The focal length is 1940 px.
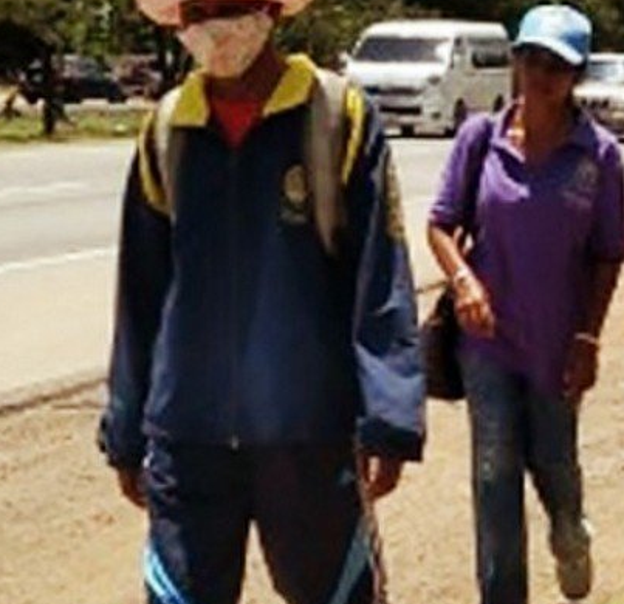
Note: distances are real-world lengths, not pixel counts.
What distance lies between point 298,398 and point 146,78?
5544 cm

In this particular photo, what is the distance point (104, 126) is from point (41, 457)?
3237cm

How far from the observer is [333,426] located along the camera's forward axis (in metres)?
3.73

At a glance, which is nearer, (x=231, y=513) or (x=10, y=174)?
(x=231, y=513)

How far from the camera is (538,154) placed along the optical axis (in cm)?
510

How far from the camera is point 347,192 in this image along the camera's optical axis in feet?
12.1

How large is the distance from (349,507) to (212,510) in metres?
0.27

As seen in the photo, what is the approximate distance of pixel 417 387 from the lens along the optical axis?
368 cm

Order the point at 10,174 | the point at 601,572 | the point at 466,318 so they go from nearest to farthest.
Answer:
1. the point at 466,318
2. the point at 601,572
3. the point at 10,174

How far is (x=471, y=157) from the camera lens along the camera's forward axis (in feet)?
17.1

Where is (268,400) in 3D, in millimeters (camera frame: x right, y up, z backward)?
(-82, -187, -3684)

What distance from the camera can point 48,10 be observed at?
34958mm

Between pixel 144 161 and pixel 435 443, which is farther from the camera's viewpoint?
pixel 435 443

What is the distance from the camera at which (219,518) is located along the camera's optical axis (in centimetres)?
377

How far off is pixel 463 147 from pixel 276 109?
163 centimetres

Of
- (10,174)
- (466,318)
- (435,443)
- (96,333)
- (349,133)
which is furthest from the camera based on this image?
(10,174)

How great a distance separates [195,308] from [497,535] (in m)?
1.85

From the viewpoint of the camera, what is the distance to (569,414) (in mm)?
5236

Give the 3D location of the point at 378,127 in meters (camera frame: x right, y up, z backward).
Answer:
(0.13, 0.33, -3.74)

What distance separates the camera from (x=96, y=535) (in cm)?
659

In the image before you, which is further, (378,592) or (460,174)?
(460,174)

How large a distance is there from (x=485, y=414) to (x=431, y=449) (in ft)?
9.53

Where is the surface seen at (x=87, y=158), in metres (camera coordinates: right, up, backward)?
(-3.28, 2.10, -28.36)
